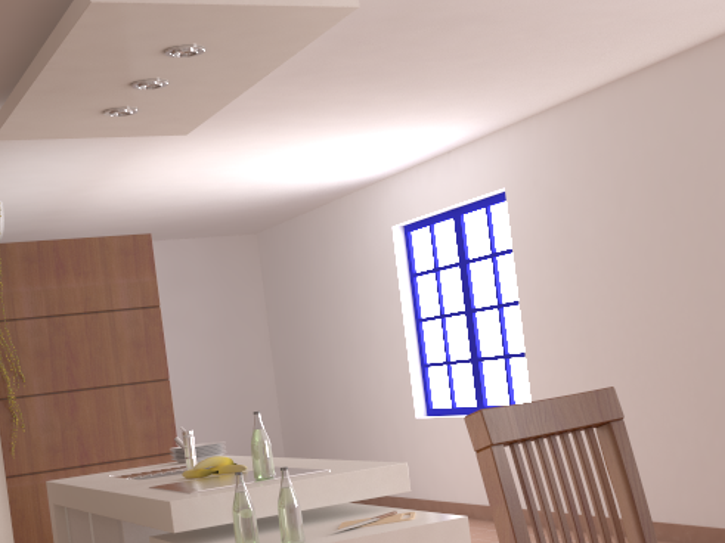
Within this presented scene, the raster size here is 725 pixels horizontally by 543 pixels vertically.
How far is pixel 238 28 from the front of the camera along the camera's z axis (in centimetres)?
468

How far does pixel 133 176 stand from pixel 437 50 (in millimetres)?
3104

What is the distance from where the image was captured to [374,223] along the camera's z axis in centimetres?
1006

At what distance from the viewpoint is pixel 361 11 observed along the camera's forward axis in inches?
202

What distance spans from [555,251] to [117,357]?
258 centimetres

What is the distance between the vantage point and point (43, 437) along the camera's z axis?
6946mm

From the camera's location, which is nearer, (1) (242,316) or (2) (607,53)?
(2) (607,53)

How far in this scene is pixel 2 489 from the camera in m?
7.02

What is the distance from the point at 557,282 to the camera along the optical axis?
7.72 metres

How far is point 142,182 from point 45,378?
208 cm

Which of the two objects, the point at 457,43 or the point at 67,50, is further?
the point at 457,43

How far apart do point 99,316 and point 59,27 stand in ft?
9.00

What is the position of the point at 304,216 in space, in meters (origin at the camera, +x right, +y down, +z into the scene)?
(-0.48, -0.47, 11.36)

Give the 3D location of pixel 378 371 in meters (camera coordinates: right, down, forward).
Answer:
(0.13, 0.78, 10.22)

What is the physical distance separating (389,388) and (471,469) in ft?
4.43

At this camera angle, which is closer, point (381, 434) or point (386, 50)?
point (386, 50)

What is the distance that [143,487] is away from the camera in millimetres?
4867

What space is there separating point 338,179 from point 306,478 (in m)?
5.42

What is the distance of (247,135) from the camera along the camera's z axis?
24.5ft

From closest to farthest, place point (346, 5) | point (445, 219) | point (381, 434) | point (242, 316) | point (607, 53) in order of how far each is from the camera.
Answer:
point (346, 5), point (607, 53), point (445, 219), point (381, 434), point (242, 316)

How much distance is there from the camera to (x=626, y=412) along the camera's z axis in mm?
7157

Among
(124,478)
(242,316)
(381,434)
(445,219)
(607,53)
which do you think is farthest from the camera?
(242,316)

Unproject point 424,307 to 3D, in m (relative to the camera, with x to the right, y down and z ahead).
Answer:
(0.47, 0.27, 9.81)
